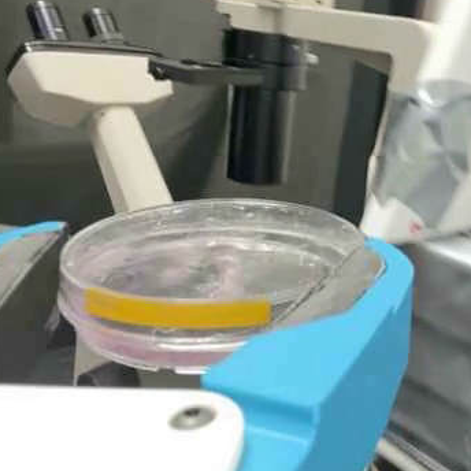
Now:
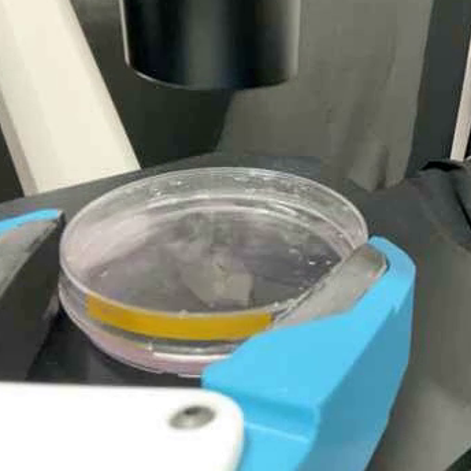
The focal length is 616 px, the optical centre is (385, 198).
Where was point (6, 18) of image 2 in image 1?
[123, 151]
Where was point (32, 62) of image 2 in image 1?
[136, 171]
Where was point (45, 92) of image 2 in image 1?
[143, 185]
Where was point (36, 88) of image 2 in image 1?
[138, 184]
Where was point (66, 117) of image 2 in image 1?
[152, 197]
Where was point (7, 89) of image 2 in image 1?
[123, 184]
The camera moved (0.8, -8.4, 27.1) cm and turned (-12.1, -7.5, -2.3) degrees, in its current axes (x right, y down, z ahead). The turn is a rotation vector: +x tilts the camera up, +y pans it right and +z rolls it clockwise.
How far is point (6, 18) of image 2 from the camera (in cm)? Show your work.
Same point in image 1: (123, 151)
Lens distortion: small
Without the rotation = (123, 151) rotated by (12.1, 7.5, 2.3) degrees = (210, 12)
Disparity in x = 210 - 6 = 204 px
Pixels from centre = 210 - 385 = -175 px
Depth = (focal length * move right - pixels from centre * move ahead) / disparity = (616 * 0.8 - (-175) * 27.1) / 204 = (492.8 - (-4742.5)) / 204 = 5235.3 / 204 = 25.7 cm
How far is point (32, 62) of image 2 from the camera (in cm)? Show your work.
Same point in image 1: (136, 171)
Lens distortion: small
Without the rotation = (136, 171) rotated by (12.1, 7.5, 2.3) degrees = (223, 33)
Disparity in x = 223 - 32 = 191 px
Pixels from centre = 223 - 385 = -162 px
Depth = (focal length * move right - pixels from centre * move ahead) / disparity = (616 * 0.8 - (-162) * 27.1) / 191 = (492.8 - (-4390.2)) / 191 = 4883 / 191 = 25.6 cm
